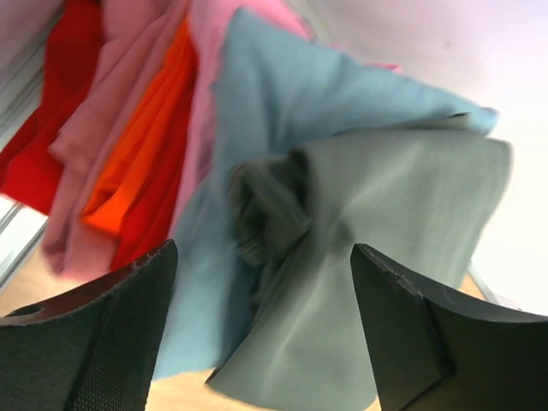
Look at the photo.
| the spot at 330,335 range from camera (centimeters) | 17.5 |
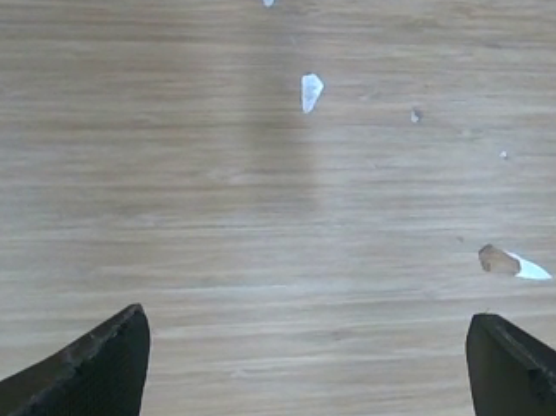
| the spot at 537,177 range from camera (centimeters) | 30.1 |
